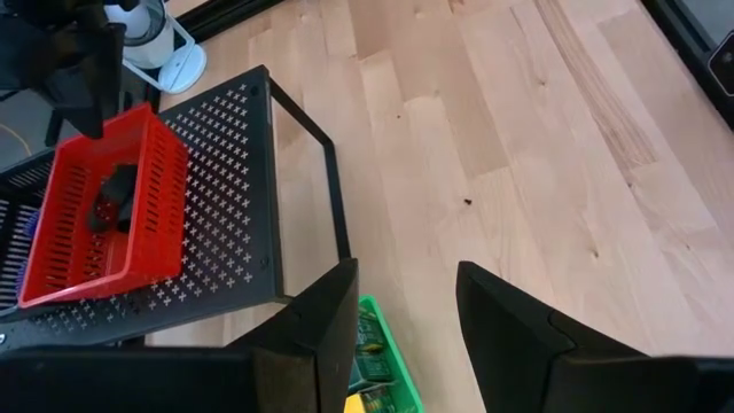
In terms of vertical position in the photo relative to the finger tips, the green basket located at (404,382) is further down.
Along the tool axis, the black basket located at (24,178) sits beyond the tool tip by 10.0in.
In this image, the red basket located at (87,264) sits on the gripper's left.
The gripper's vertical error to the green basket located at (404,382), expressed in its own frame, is 7.5in down.
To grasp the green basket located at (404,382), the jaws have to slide right.
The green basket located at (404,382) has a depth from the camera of 12.5in.
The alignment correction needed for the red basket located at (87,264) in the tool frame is 9.8in to the left and 3.7in down.
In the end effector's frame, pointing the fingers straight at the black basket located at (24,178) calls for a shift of 13.8in to the left and 1.5in down.
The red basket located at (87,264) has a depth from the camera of 12.2in.
